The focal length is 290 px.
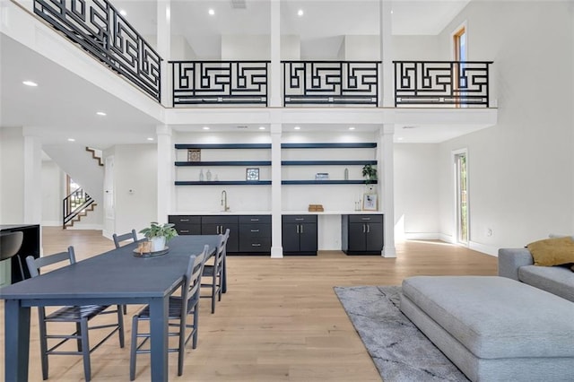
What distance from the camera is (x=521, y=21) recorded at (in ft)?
16.1

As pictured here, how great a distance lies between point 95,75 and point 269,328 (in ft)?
11.1

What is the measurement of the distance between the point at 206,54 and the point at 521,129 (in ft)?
25.4

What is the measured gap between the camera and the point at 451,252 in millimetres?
6027

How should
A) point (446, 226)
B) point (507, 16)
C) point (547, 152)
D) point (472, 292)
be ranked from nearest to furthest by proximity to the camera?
1. point (472, 292)
2. point (547, 152)
3. point (507, 16)
4. point (446, 226)

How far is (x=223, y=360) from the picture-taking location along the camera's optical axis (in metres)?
2.26

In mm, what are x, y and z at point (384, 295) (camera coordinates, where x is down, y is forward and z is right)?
(1267, 3551, 1180)

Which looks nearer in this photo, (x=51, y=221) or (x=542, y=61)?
(x=542, y=61)

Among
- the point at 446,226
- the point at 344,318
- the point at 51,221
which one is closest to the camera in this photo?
the point at 344,318

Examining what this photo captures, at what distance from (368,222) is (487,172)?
253 cm

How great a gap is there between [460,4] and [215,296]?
25.5 ft

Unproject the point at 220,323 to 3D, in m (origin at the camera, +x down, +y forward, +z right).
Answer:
(1.30, 2.88, -0.66)

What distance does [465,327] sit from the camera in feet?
6.37

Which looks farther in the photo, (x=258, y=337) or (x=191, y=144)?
(x=191, y=144)

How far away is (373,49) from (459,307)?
711 cm

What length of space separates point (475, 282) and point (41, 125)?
7417 mm

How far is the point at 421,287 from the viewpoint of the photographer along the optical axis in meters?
2.67

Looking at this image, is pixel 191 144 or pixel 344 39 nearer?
pixel 191 144

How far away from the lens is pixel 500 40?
18.0 ft

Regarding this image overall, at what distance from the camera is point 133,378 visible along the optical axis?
6.53 ft

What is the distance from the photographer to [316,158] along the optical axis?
646cm

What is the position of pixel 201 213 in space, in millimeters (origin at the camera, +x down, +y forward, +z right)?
(460, 5887, -1721)

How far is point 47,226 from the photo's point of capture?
1141 cm
